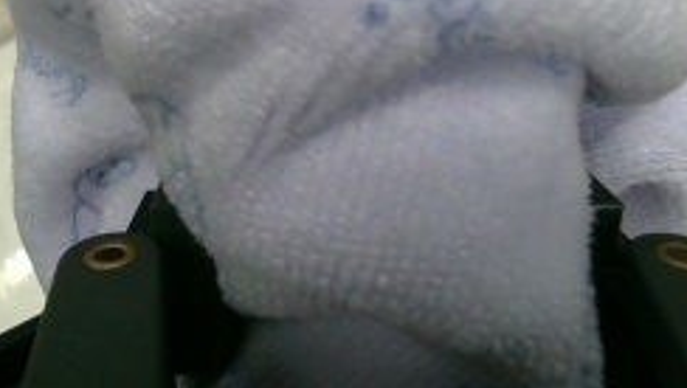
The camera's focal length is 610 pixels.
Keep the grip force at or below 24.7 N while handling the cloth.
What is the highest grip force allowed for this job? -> 24.7 N
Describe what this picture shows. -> A close-up of a pale, fuzzy cloth with blue markings, bunched up between the black jaws of a gripper.
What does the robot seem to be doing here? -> It seems to be gripping or handling a piece of cloth.
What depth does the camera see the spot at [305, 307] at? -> About 2.7 in
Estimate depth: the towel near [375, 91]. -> About 2.4 in
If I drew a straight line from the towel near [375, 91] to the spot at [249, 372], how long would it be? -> About 1.5 in
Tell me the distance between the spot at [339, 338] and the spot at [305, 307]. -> About 0.2 in
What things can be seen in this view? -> A pale towel with blue markings, black gripper parts with brass-coloured rings, and a bit of a pale surface at the left edge.
